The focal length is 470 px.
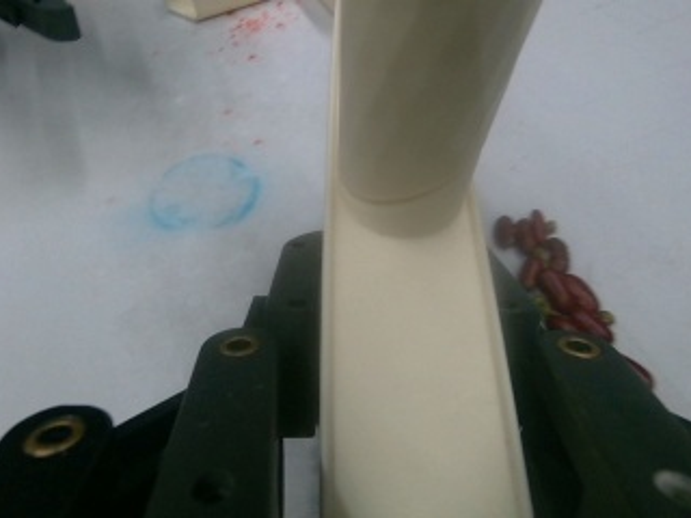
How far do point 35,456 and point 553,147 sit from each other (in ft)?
0.687

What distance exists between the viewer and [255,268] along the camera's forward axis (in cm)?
18.0

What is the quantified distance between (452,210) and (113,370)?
0.432 feet

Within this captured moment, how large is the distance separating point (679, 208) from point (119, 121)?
0.255 metres

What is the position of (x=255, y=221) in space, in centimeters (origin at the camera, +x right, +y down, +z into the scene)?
(-3.7, -1.6, 19.3)

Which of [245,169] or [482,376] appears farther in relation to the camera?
[245,169]

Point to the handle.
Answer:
(428, 98)

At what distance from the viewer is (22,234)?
0.199 m

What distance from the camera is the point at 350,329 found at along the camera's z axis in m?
0.079

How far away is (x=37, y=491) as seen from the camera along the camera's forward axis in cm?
5.1

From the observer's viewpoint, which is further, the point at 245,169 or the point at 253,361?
the point at 245,169

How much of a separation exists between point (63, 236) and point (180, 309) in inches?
2.71

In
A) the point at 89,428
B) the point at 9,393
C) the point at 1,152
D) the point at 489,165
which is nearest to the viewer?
the point at 89,428

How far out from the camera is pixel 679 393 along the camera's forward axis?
14.4cm

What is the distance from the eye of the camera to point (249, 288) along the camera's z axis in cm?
17.6

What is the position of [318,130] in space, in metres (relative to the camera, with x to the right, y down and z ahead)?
(-0.013, -0.060, 0.220)

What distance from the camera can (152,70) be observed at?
0.258 m

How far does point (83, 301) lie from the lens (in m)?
0.178
